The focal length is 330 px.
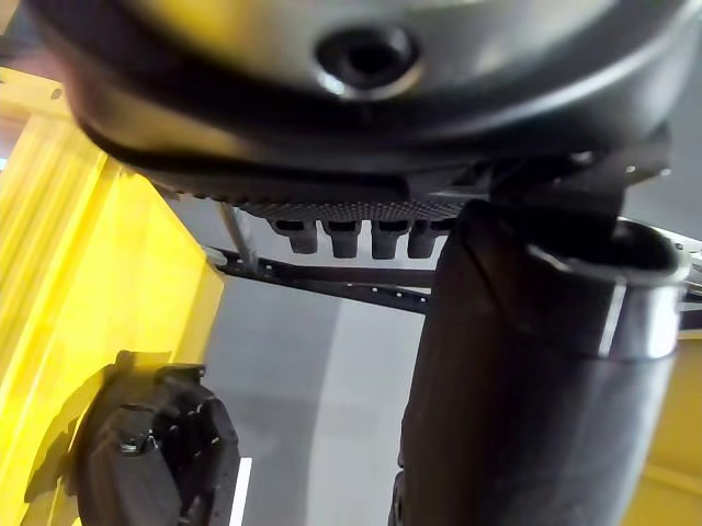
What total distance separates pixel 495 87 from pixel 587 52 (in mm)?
10

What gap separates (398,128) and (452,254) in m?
0.028

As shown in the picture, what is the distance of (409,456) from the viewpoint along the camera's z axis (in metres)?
0.076

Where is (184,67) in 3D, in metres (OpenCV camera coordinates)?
(-0.022, -0.026, 0.040)

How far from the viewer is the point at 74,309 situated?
213 millimetres

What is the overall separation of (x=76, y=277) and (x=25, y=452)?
0.107 m

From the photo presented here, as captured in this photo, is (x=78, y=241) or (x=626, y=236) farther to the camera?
(x=78, y=241)

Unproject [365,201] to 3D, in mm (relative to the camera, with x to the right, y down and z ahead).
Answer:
(0, -16, 66)

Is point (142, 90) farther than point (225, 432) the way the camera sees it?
No

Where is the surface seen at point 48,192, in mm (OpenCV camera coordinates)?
(-180, -50, 184)

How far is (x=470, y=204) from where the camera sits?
0.212 ft

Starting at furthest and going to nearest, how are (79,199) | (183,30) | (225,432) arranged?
(225,432), (79,199), (183,30)

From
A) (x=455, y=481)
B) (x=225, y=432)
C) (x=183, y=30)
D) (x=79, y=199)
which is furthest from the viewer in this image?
(x=225, y=432)

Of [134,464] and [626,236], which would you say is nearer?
[626,236]

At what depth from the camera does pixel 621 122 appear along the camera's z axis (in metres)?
0.044

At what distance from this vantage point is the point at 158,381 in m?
0.285

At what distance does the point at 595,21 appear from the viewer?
0.035 m

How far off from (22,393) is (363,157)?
249mm

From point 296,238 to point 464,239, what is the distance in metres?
0.075

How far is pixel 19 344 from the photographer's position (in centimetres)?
17.4

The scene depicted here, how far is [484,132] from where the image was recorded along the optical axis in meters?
0.043

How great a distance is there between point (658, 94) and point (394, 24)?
0.035 m

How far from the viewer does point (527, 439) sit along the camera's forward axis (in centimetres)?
5.2
